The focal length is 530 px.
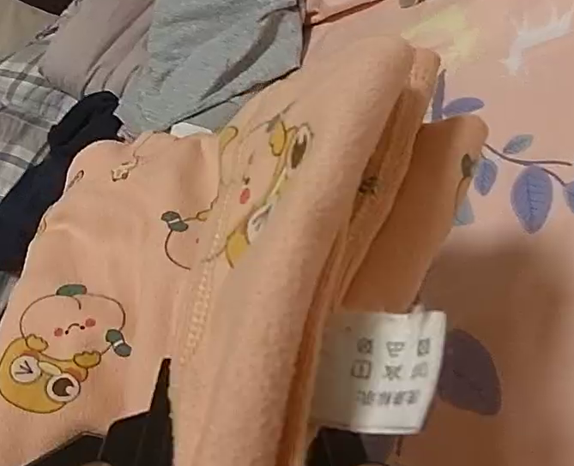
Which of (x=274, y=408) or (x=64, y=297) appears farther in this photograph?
(x=64, y=297)

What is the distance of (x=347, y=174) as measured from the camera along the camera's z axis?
9.9cm

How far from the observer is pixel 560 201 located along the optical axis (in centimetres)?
23.3

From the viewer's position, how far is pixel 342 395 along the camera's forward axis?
0.095m

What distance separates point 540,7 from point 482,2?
59mm

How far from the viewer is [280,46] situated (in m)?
0.561

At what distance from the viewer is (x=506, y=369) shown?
0.657 feet

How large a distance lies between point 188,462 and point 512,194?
0.231 metres

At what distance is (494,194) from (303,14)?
15.60 inches

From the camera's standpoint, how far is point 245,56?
21.97 inches

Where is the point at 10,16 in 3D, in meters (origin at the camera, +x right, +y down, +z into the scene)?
(-0.692, -0.562, 1.130)

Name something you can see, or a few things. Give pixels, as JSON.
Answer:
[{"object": "garment", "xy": [148, 265]}, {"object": "white care label", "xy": [383, 369]}]

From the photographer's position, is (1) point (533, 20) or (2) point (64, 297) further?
(1) point (533, 20)

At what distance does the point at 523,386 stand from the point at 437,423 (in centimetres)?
4.1

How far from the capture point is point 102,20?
86.9 cm

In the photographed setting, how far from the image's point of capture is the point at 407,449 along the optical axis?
0.683 ft

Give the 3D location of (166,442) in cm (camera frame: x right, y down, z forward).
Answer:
(-2.1, 3.7, 8.5)
